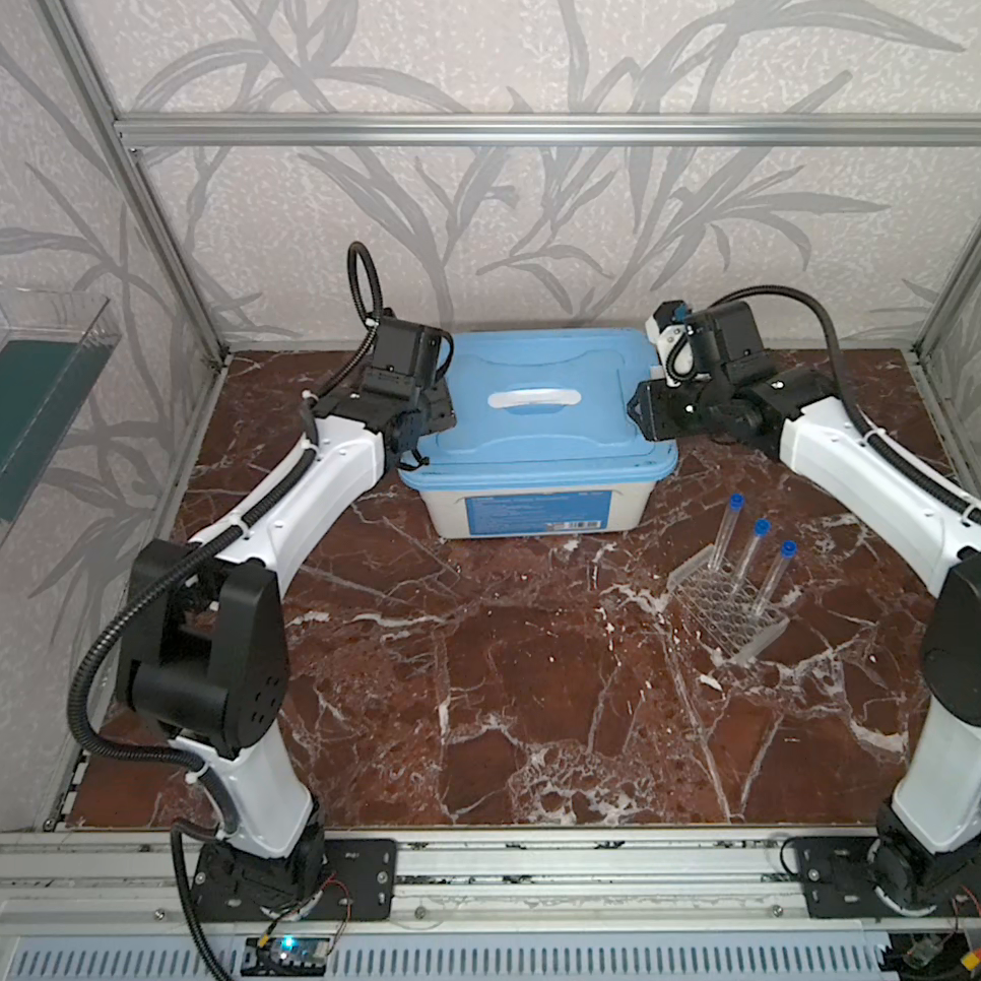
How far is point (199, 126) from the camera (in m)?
0.958
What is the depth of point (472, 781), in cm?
81.6
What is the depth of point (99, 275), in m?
0.977
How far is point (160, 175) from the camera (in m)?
1.025
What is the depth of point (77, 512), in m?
0.929
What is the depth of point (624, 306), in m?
1.228
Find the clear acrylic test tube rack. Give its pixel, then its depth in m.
(735, 623), 0.907 m
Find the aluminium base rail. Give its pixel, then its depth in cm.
(81, 883), 76.6 cm
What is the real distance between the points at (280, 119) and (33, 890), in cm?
90.4
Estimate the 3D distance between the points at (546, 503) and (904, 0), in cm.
72.5
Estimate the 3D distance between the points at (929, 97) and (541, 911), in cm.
105.0
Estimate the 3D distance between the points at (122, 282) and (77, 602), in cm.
42.5
